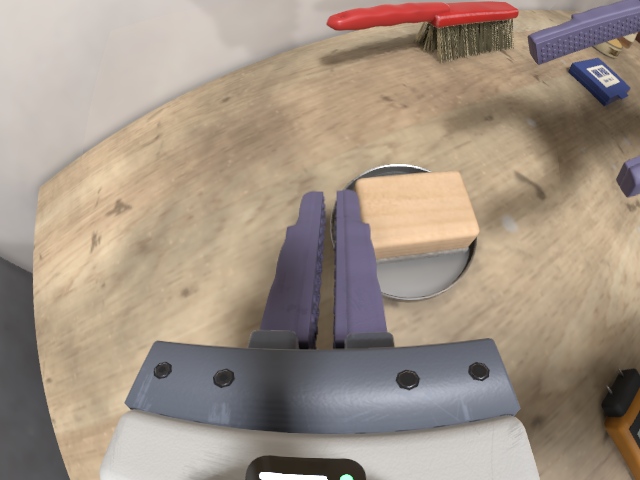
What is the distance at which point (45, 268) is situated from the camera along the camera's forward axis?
23.4 cm

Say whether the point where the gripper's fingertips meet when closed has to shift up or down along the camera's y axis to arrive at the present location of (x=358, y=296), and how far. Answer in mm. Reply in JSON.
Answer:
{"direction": "down", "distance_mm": 36}

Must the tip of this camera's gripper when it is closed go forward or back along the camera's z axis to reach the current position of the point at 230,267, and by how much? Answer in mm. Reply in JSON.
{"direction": "forward", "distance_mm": 50}

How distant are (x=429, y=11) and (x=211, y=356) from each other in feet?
1.137

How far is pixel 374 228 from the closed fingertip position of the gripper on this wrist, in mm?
31

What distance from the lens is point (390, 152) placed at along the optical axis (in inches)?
9.77

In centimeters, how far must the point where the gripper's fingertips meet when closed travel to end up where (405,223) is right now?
4.7

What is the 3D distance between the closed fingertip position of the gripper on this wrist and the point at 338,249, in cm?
5.8

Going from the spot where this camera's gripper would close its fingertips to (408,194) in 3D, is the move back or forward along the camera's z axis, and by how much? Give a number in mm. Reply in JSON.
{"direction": "forward", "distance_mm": 19}

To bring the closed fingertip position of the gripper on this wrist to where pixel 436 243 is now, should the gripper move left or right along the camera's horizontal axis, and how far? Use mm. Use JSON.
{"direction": "right", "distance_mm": 65}

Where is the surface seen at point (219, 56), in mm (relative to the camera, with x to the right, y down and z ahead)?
(-115, -210, 299)

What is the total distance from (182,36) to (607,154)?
0.487m

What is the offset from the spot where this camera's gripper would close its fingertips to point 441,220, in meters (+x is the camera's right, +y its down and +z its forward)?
(0.068, 0.007, 0.010)

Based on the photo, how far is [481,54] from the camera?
308 mm

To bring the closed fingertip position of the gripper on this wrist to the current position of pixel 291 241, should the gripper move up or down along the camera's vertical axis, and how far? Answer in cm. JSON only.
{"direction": "down", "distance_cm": 2.0}

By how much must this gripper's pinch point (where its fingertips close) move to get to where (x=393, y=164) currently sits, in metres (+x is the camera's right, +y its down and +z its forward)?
(0.051, -0.039, 0.063)

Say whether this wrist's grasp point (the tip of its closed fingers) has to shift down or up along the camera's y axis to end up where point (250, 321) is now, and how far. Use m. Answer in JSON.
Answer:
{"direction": "down", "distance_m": 0.074}

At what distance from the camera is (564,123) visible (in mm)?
254

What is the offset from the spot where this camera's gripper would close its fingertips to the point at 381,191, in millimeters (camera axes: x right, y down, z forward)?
(32, -11, 22)

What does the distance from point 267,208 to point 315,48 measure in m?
0.229
